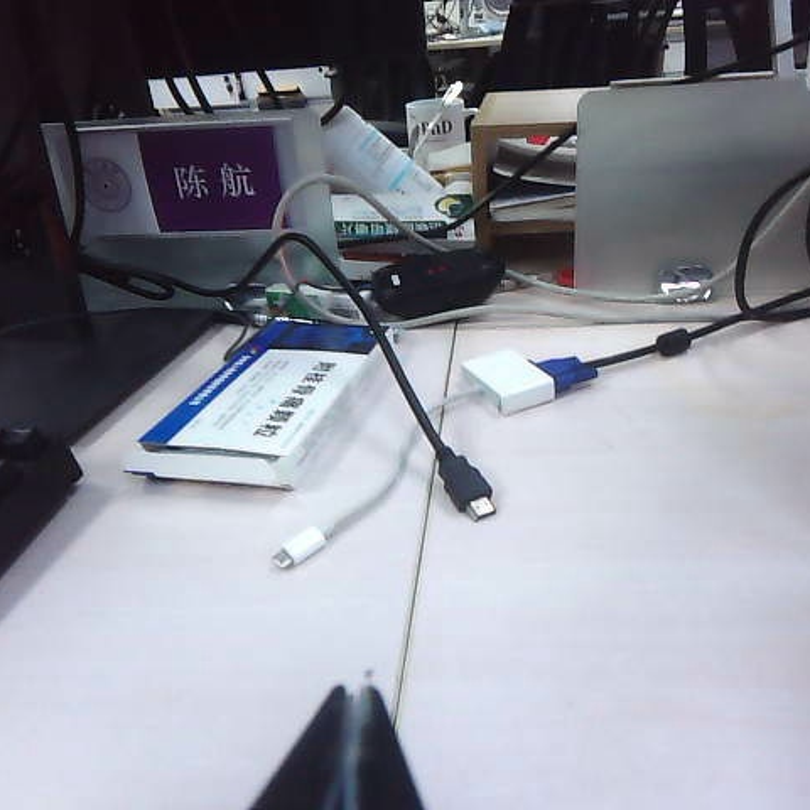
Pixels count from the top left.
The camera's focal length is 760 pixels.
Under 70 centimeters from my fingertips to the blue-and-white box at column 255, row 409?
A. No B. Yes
B
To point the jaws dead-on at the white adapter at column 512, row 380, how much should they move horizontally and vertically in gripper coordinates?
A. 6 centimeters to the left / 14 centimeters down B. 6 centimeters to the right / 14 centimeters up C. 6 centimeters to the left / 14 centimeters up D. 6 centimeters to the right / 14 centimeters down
D
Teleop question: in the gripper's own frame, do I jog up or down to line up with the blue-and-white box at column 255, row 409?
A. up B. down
B
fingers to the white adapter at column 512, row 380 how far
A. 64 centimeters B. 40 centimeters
B
